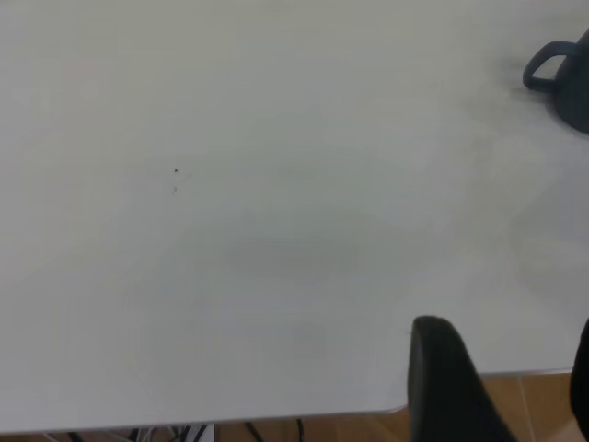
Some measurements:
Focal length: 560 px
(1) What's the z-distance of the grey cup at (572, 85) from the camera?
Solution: 52.7 cm
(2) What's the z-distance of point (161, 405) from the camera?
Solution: 45.9 cm
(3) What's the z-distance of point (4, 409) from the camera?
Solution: 46.0 cm
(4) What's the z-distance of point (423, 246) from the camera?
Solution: 51.3 cm
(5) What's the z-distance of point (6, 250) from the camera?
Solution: 51.9 cm
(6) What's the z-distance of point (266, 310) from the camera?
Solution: 49.0 cm
